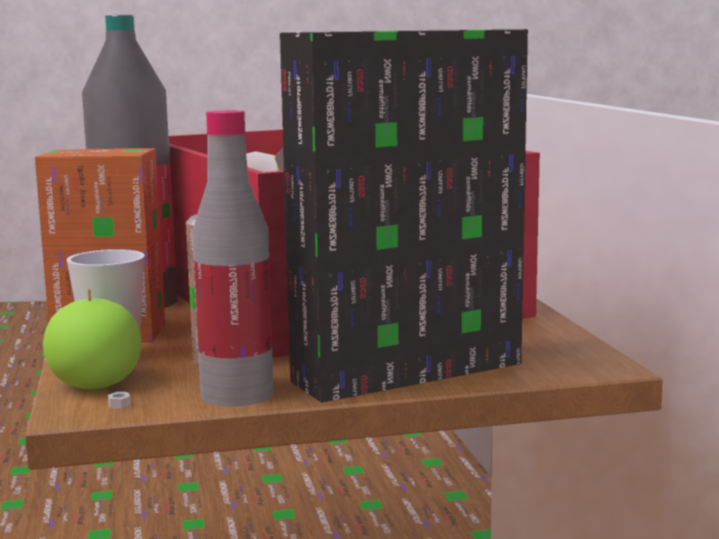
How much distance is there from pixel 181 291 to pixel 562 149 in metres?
0.608

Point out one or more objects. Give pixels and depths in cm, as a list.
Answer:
- nut [119,400]: 83.2 cm

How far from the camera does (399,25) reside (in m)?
3.698

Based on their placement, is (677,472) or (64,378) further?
(677,472)

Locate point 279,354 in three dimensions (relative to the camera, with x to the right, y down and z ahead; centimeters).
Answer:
(-7.3, 7.8, 96.4)

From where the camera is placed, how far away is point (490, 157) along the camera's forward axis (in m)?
0.874

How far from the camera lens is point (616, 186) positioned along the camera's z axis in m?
1.326

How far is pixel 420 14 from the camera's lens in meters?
3.693

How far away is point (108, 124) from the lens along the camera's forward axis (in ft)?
3.552

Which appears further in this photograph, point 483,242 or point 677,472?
point 677,472

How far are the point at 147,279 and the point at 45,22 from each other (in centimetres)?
292.5

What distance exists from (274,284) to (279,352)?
65mm

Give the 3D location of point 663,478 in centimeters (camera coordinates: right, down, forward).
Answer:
(36.3, 24.9, 125.1)

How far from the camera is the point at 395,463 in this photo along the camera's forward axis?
2.360m

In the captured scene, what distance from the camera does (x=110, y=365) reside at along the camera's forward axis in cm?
85.5

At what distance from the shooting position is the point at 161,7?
3.652 m

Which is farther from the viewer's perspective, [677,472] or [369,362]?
[677,472]

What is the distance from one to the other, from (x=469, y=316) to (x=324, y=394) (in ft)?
0.478
